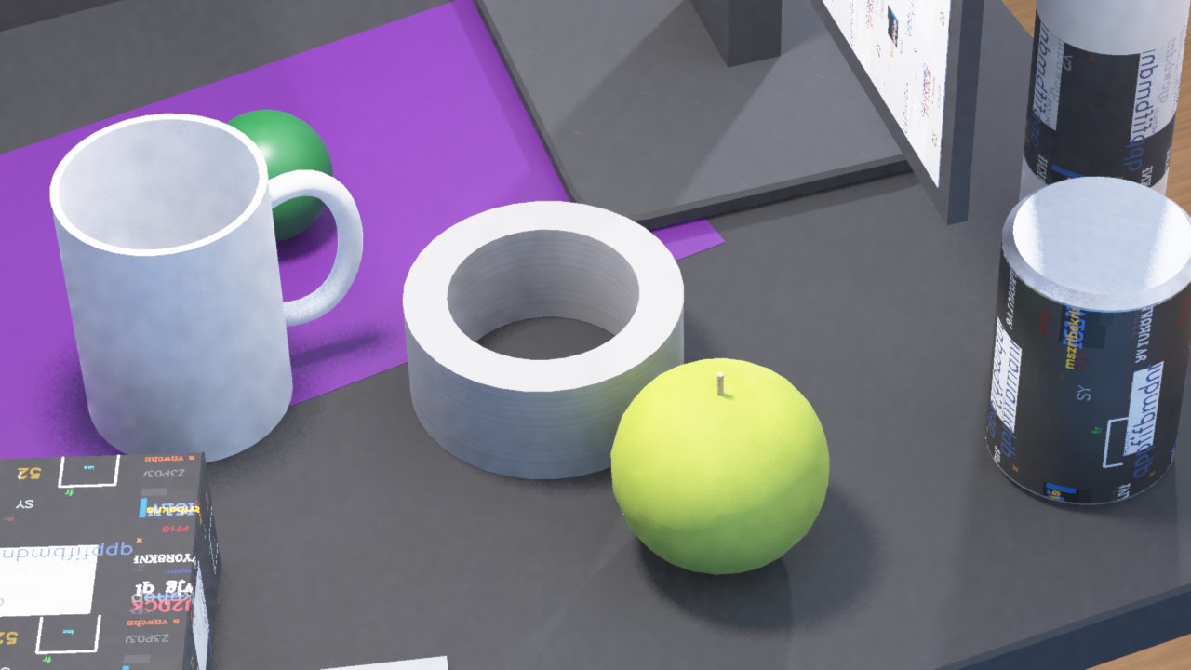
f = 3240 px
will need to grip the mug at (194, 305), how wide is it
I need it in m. 0.12 m
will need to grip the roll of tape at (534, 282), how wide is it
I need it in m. 0.11 m
